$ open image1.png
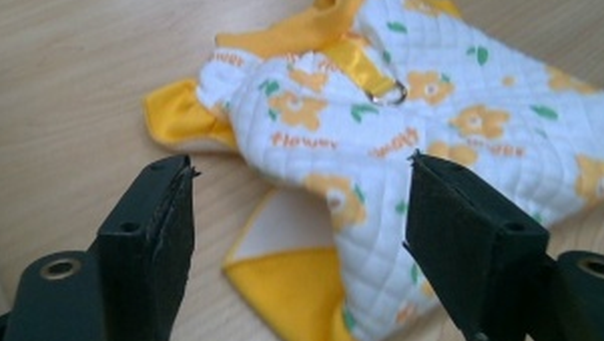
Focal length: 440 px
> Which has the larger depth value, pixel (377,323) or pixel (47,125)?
pixel (47,125)
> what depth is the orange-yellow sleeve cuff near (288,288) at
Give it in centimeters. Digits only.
19.6
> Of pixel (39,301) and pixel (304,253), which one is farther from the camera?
pixel (304,253)
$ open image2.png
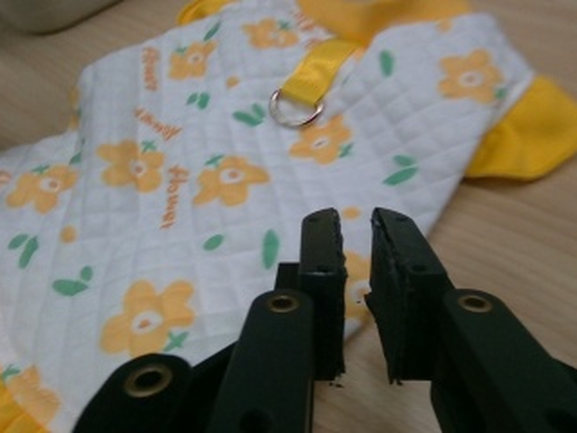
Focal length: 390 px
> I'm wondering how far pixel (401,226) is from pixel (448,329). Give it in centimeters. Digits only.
3.0
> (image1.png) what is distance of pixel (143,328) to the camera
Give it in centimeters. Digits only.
7.1
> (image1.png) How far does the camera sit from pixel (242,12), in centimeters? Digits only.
32.7
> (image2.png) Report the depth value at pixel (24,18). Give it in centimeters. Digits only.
28.5
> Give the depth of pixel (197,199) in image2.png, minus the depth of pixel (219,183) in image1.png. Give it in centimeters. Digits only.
-7.1
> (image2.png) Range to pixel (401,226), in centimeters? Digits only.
8.9
